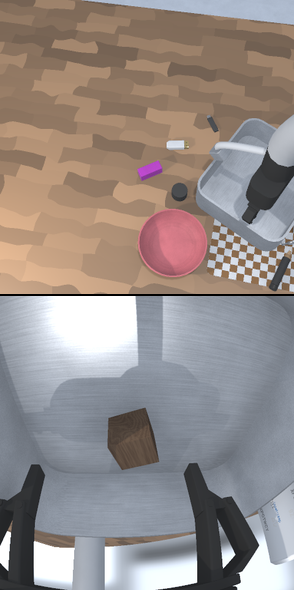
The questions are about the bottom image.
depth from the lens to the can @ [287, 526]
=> Estimated at 11.9 centimetres.
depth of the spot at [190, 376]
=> Estimated at 11.8 centimetres.
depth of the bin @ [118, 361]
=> Estimated at 10.4 centimetres.
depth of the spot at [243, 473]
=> Estimated at 17.6 centimetres.
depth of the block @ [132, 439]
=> Estimated at 11.7 centimetres.
